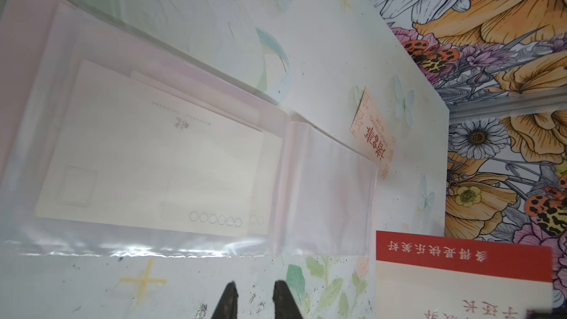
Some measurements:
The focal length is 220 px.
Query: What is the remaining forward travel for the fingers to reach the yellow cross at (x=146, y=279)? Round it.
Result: I'd say 5 centimeters.
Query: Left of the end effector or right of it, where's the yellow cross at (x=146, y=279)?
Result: From what I can see, left.
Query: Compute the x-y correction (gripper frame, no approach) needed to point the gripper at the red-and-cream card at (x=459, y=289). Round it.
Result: You'd move 20 centimeters right and 11 centimeters down.
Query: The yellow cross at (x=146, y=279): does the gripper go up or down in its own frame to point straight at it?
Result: It's down in the gripper's frame.
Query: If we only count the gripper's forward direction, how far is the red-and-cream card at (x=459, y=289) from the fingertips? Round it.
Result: The red-and-cream card at (x=459, y=289) is 8 centimeters ahead.
